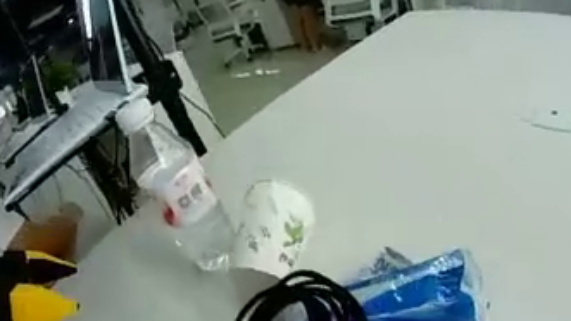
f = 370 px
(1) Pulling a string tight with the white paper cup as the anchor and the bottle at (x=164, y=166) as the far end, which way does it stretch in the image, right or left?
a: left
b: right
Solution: a
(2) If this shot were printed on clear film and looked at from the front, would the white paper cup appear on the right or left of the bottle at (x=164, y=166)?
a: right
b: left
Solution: a
